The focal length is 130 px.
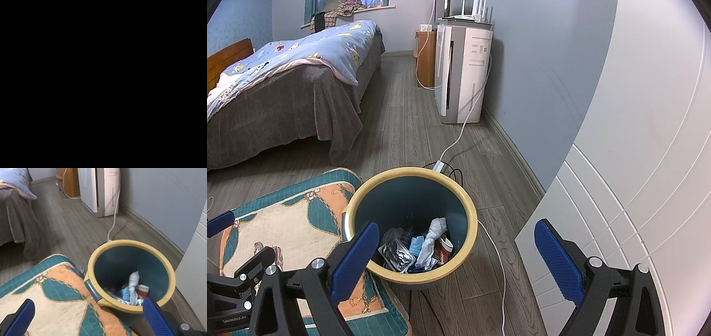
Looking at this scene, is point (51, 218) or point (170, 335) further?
point (51, 218)

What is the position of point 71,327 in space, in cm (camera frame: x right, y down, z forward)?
(-7.3, 17.8, 27.5)

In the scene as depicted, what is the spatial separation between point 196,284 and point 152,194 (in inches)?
24.38

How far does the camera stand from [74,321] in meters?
0.29

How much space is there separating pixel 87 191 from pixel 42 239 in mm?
564

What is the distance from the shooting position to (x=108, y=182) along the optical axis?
0.97 metres

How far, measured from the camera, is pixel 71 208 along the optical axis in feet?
4.28

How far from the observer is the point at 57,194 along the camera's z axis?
1688 mm

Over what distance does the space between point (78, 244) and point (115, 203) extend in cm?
51.9

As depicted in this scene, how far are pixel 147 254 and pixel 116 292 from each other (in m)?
0.20

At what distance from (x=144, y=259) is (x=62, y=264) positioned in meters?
0.29

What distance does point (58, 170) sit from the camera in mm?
1473

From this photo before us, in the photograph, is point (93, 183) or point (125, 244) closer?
point (125, 244)

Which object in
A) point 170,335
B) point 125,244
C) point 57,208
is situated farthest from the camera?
point 57,208

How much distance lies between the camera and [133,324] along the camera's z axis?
0.49m

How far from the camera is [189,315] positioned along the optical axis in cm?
50.6

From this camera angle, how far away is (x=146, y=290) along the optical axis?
1.600 feet

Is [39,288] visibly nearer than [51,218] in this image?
Yes

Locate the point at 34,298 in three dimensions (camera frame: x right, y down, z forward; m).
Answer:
(-0.194, 0.131, 0.330)

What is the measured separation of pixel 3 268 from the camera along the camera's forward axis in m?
0.70

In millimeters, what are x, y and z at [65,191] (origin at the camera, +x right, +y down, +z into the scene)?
(-447, -759, 1497)

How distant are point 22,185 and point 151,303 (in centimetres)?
84.7

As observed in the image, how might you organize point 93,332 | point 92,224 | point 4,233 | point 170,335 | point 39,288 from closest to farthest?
1. point 170,335
2. point 93,332
3. point 39,288
4. point 4,233
5. point 92,224
